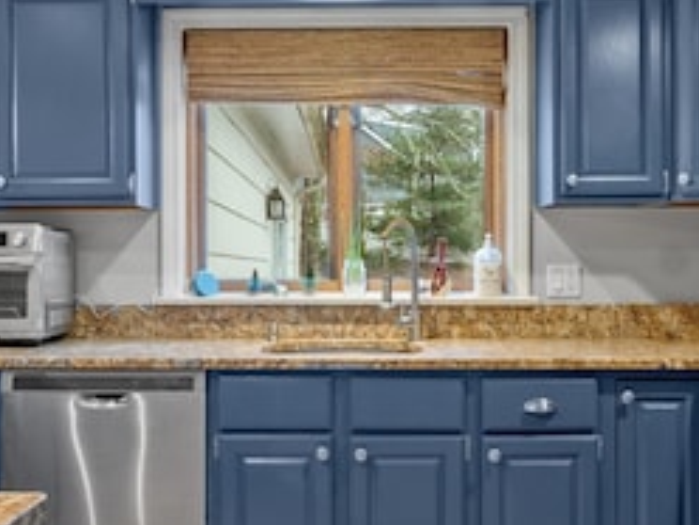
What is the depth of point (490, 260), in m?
3.514
